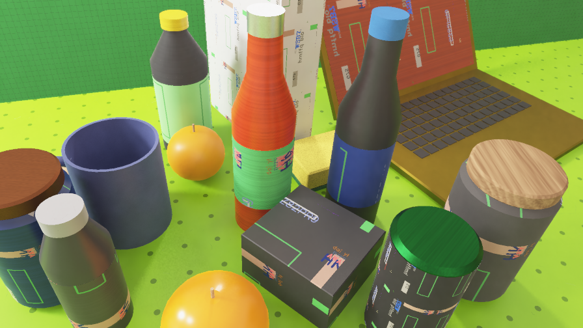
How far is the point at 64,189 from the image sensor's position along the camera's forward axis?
0.33 meters

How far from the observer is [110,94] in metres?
0.65

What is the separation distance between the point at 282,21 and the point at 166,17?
0.19 metres

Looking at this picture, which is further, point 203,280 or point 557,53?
point 557,53

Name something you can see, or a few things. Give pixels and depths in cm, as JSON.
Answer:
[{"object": "bottle", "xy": [263, 120], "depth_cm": 35.9}, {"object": "laptop", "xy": [440, 91], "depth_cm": 69.4}, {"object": "box", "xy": [311, 254], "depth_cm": 36.3}, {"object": "mug", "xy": [124, 189], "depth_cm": 37.8}]

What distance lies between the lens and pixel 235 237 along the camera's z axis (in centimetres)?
44.6

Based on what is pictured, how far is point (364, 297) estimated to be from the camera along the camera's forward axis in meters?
0.40

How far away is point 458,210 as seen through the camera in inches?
14.20

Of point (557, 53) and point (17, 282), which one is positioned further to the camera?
point (557, 53)

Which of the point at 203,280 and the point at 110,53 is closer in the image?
the point at 203,280

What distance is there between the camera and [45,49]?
816mm

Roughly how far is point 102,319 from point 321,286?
0.18 m

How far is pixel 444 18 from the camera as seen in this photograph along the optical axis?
2.344ft

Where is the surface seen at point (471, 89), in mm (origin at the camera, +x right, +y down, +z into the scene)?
(302, -125, 705)

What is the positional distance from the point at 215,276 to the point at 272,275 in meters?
0.07

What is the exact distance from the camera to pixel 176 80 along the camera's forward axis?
475 millimetres

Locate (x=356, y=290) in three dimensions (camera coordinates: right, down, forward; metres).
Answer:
(0.062, 0.120, 0.399)

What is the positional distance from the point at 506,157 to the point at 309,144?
237 mm
